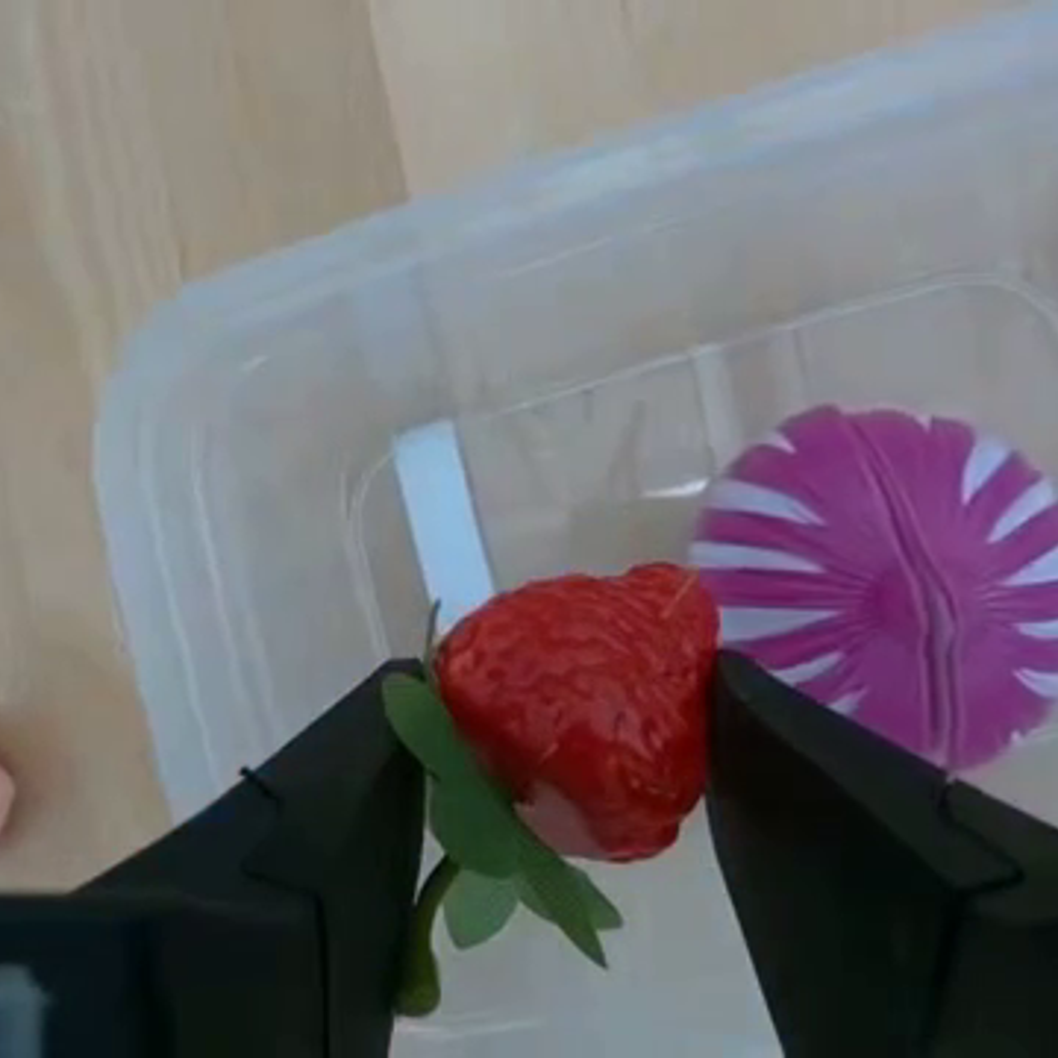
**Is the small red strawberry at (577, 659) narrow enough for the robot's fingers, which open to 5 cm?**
yep

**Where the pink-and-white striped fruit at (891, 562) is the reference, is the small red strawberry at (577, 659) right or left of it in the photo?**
left

